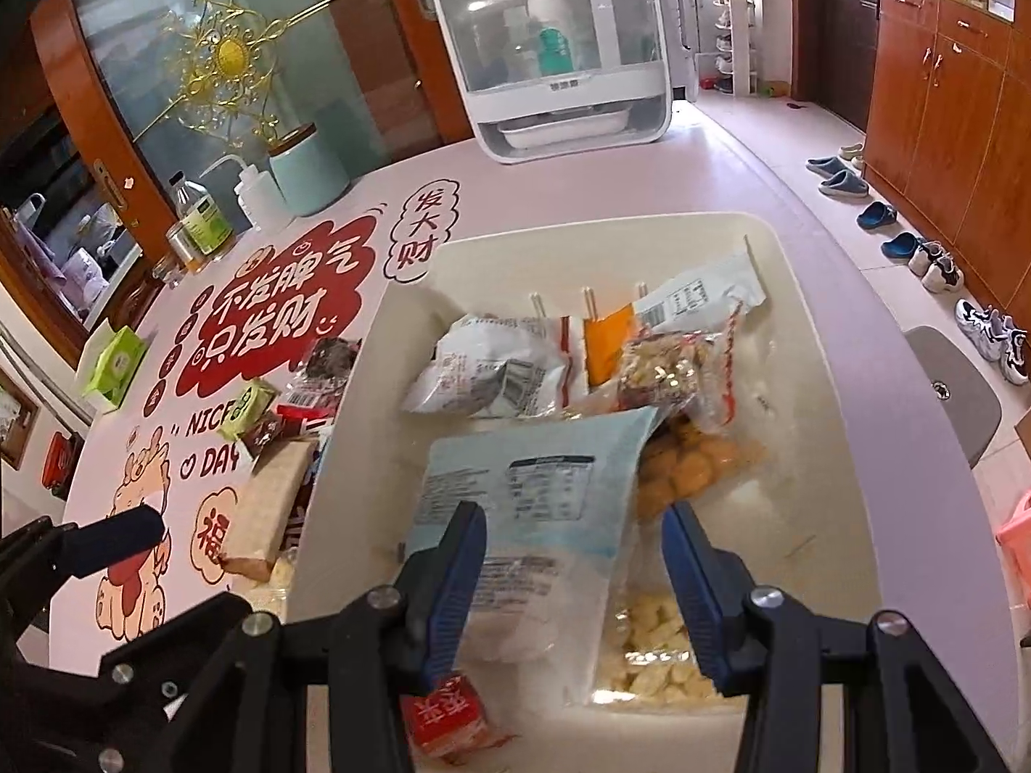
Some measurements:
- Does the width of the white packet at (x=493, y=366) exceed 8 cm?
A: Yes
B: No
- B
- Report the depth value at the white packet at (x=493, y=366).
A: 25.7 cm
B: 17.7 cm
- A
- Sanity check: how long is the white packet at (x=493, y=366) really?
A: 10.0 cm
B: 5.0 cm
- A
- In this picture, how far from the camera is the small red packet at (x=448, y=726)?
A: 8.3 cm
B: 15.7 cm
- B
